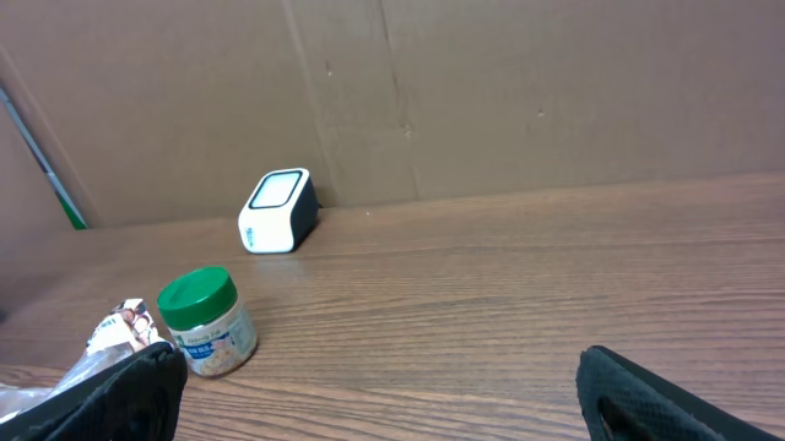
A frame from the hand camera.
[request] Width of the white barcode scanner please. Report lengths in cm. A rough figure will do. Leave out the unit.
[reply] 12
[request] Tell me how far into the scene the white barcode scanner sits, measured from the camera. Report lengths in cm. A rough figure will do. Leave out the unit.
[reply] 56
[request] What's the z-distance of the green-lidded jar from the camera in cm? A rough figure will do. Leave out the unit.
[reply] 34
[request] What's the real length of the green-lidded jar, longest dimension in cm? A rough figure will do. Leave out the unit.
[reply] 10
